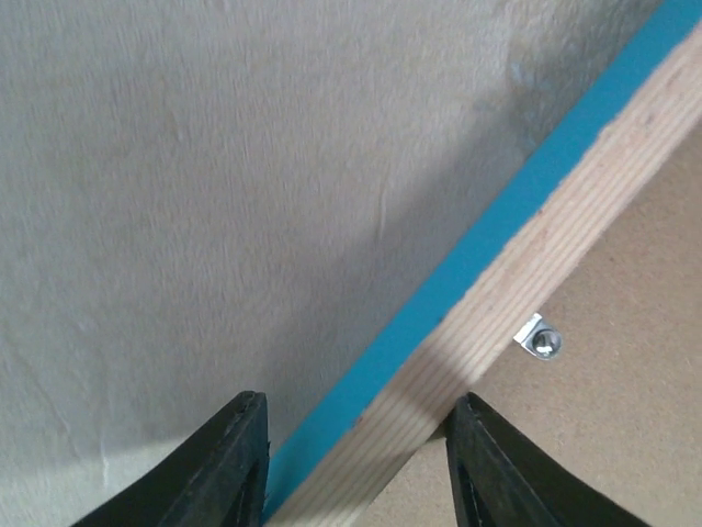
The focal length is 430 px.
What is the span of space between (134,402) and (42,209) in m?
0.046

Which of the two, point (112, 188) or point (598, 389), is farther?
point (598, 389)

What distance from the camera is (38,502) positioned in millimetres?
97

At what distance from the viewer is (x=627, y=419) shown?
0.111 metres

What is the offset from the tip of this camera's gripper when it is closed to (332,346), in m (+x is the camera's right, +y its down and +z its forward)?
(-0.006, -0.015, 0.006)

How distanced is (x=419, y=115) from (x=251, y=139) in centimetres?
3.7

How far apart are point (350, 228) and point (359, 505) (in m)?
0.058

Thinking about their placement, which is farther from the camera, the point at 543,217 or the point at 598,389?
the point at 598,389

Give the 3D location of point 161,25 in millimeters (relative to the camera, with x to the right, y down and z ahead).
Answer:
(-38, -48, 85)

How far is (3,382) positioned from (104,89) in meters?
0.066

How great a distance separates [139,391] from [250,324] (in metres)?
0.029

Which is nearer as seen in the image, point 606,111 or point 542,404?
point 606,111

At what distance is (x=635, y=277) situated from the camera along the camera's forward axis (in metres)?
0.104

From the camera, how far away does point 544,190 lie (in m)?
0.085

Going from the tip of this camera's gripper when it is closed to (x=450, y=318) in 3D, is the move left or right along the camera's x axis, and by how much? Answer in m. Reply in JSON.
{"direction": "right", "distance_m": 0.018}

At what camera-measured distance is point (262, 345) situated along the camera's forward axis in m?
0.099

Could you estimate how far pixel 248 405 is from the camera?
0.086 m

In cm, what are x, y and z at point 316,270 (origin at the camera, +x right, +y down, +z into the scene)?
(-0.8, 0.1, 9.8)

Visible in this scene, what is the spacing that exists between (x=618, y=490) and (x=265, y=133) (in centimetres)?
12.8

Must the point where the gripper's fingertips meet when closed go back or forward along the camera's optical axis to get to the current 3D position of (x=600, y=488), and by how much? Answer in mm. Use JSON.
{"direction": "forward", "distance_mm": 18}

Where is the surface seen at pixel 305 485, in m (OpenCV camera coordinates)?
(-0.009, 0.043, 0.083)

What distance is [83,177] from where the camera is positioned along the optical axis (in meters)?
0.087

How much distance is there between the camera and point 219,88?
88 millimetres

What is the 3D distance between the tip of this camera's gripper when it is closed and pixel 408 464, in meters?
0.025

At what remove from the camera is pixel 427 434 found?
3.43 inches
